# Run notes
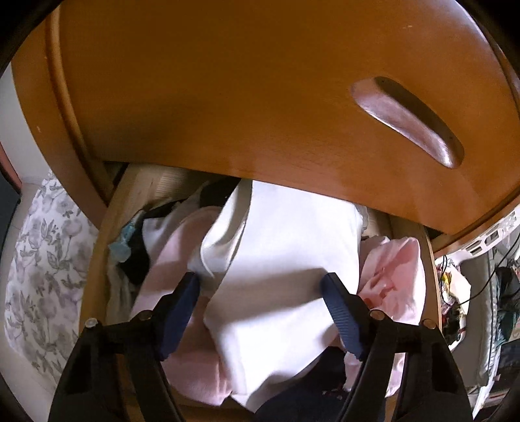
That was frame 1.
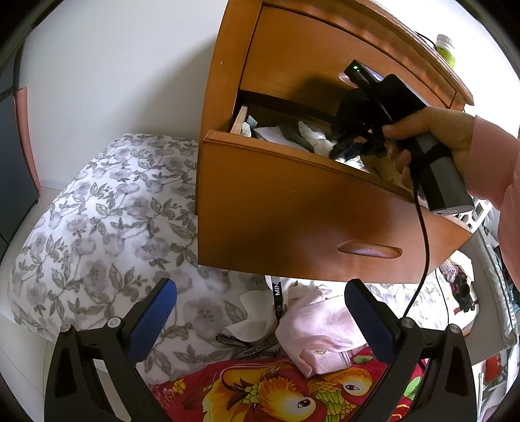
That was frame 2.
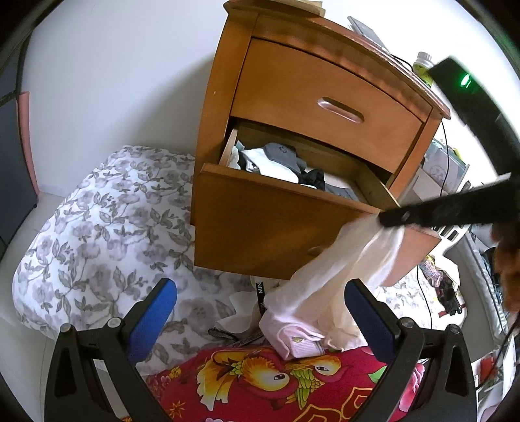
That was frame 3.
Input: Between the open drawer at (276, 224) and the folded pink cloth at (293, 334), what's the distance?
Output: around 13.3 centimeters
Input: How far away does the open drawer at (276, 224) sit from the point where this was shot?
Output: around 20.8 centimeters
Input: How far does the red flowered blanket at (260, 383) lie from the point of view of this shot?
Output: around 13.8 centimeters
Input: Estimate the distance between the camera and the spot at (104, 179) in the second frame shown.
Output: around 41.9 centimeters
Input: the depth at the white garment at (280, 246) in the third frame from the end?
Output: around 10.7 centimeters
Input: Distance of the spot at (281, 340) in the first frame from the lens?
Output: around 9.4 centimeters
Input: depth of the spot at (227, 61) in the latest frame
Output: around 23.2 centimeters
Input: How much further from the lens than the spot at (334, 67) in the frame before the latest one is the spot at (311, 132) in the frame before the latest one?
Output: around 9.4 centimeters
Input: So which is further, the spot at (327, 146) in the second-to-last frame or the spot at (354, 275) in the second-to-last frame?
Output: the spot at (327, 146) in the second-to-last frame
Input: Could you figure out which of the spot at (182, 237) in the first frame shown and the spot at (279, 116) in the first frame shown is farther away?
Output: the spot at (182, 237) in the first frame shown
